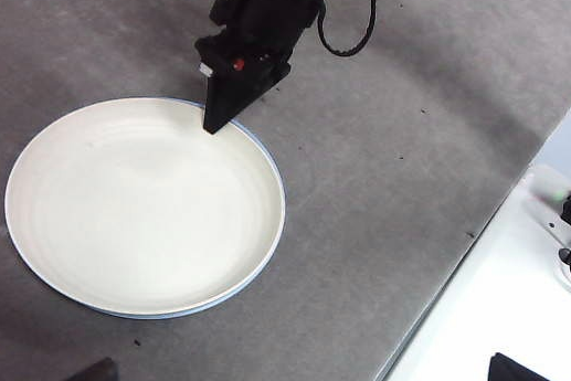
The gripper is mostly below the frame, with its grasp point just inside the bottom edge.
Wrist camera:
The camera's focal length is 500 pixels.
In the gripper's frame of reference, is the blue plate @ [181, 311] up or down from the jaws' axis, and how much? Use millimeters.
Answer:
down 102 mm
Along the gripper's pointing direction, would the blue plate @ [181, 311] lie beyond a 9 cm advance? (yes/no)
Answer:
yes
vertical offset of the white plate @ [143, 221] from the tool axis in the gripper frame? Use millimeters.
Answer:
down 50 mm
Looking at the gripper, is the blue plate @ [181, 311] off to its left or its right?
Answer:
left
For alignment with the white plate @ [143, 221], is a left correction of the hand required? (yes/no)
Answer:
yes
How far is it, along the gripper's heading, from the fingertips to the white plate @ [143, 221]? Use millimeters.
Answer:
approx. 283 mm
